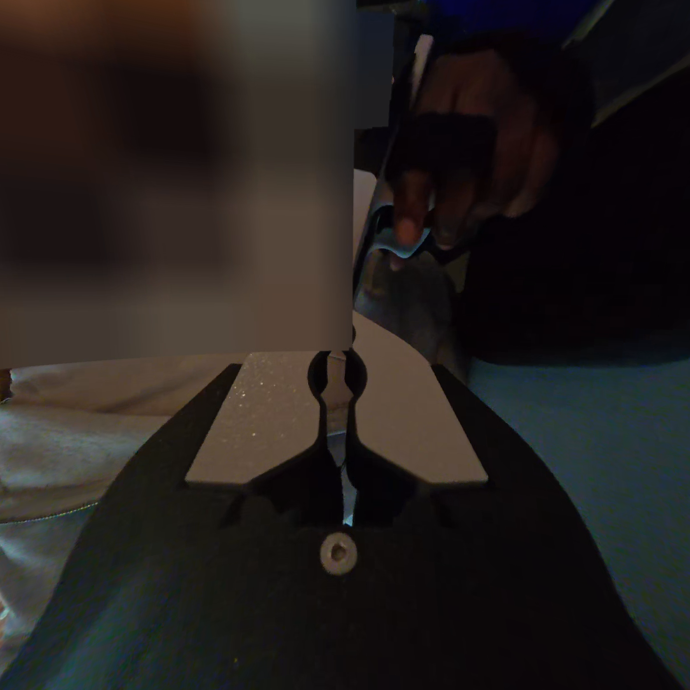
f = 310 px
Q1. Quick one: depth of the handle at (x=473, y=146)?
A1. 126 mm

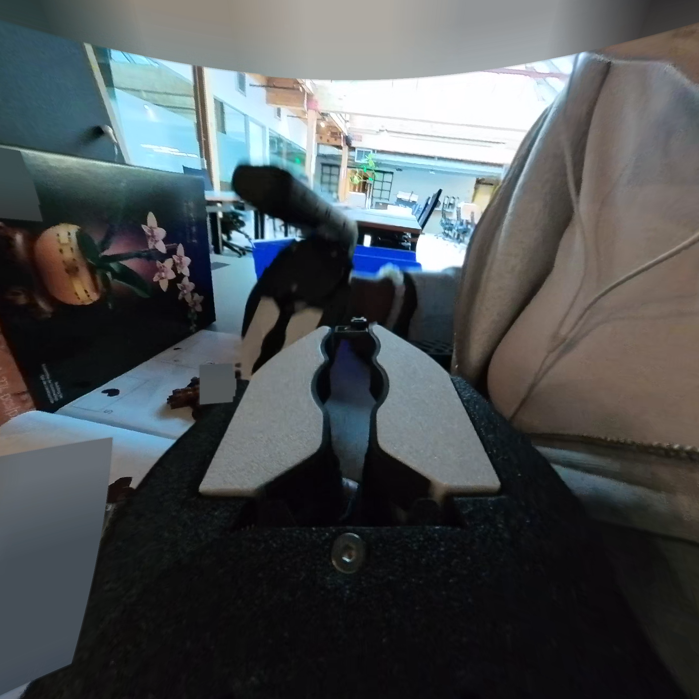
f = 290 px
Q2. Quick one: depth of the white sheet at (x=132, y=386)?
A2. 282 mm

